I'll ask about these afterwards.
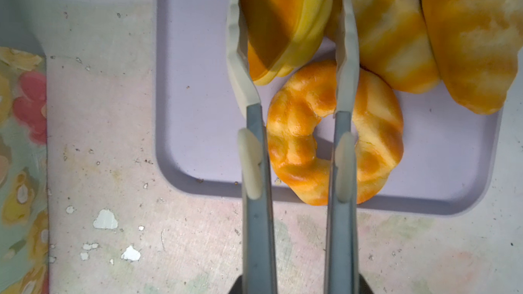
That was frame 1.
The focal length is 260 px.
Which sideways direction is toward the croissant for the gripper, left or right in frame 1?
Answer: right
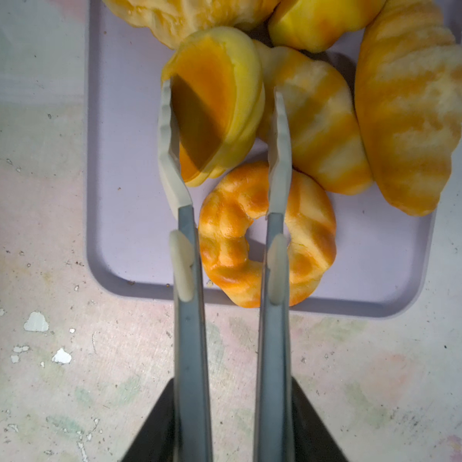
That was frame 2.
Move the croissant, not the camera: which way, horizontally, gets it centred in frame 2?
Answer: left
